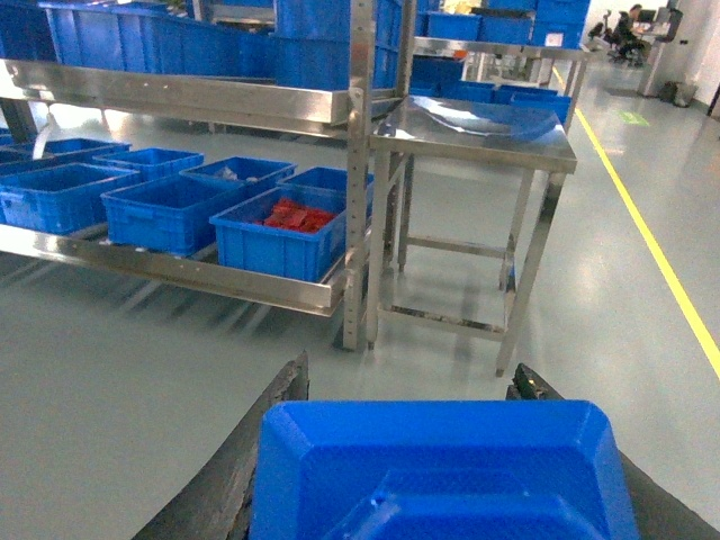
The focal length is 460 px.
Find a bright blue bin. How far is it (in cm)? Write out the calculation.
Pixel: (351, 469)
Edges: (257, 470), (621, 470)
Apparent span = 621 - 257 = 364 px
Actual span ≈ 5.2 cm
Depth = focal length · actual span / apparent span = 460 · 5.2 / 364 = 6.6 cm
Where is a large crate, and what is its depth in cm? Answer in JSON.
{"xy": [251, 246], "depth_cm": 138.5}
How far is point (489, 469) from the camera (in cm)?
6.2
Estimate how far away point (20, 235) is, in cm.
155.6
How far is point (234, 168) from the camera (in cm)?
226.4
